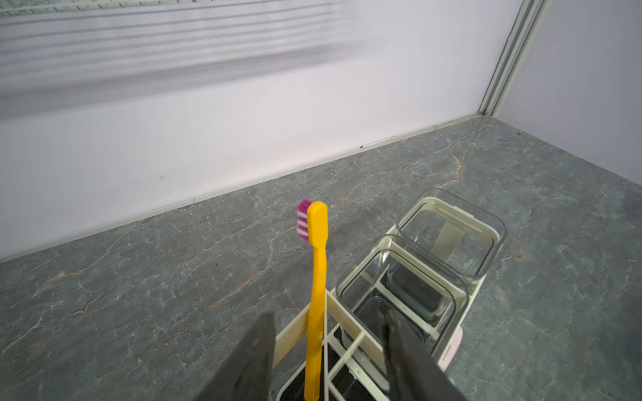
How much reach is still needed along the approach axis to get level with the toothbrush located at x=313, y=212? About 0.042 meters along the axis.
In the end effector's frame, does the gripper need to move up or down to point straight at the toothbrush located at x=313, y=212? Move up.
